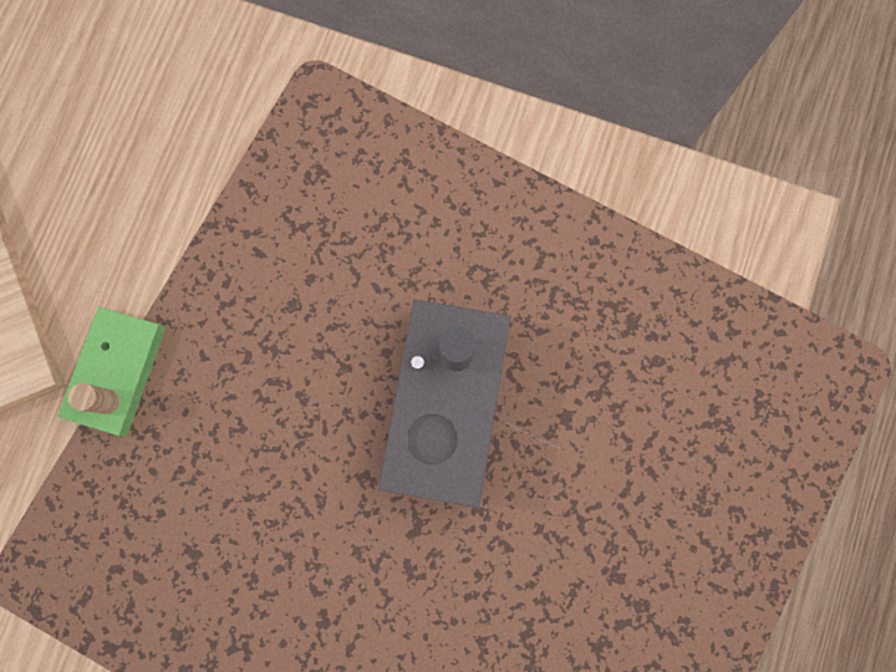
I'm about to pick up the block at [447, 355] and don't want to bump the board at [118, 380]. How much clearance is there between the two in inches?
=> Approx. 5.5 inches.
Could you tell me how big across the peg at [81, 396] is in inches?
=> Approx. 0.6 inches.
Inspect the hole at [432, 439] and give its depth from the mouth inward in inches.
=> Approx. 0.2 inches.
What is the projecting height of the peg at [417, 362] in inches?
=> Approx. 0.3 inches.
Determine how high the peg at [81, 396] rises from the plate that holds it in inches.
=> Approx. 1.3 inches.
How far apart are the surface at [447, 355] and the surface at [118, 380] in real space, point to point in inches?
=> Approx. 7.6 inches.
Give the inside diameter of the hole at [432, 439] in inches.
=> Approx. 1.0 inches.
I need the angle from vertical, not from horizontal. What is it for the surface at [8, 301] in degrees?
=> Approx. 90 deg.
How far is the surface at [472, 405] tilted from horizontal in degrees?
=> Approx. 0 deg.
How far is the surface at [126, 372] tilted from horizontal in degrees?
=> Approx. 0 deg.
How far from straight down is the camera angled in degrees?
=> Approx. 9 deg.
